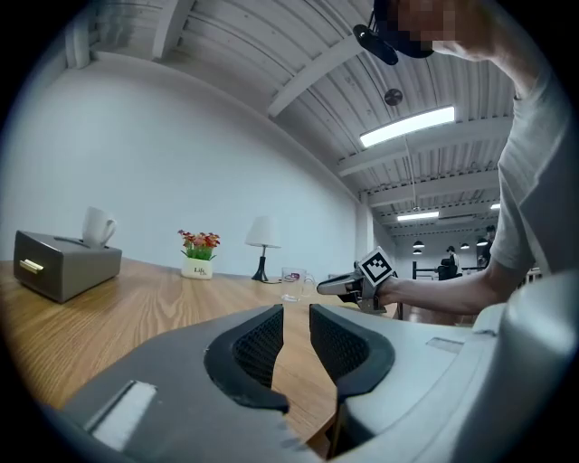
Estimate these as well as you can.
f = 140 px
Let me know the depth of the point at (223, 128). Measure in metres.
1.204 metres
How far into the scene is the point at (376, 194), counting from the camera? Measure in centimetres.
328.9 centimetres
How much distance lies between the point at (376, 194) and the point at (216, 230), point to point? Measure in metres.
3.822 metres
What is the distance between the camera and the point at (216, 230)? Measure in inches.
46.0 inches
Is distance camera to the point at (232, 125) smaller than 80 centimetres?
No
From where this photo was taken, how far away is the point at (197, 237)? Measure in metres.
0.458 metres
